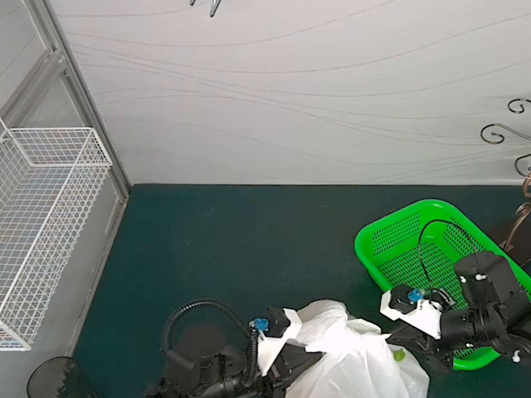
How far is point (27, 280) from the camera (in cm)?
60.7
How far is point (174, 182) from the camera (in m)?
1.253
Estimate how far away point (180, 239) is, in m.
1.128
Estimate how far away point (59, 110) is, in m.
0.984
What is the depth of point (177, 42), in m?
0.950
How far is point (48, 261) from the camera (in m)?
0.645
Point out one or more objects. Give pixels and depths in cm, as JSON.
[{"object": "bronze ornate hook stand", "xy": [519, 238], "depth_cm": 107.2}]
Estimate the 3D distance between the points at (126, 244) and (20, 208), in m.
0.377
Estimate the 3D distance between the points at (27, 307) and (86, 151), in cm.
26.4
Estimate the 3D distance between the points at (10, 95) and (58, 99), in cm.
15.7
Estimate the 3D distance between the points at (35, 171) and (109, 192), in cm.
41.0
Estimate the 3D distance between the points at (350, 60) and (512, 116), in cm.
34.9
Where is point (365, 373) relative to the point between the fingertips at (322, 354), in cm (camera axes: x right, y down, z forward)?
6.4, 2.3, -2.2
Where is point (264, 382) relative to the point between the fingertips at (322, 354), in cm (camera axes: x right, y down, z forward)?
-7.8, 2.1, -6.7
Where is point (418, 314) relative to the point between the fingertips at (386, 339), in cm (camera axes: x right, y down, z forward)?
3.1, -6.0, -11.4
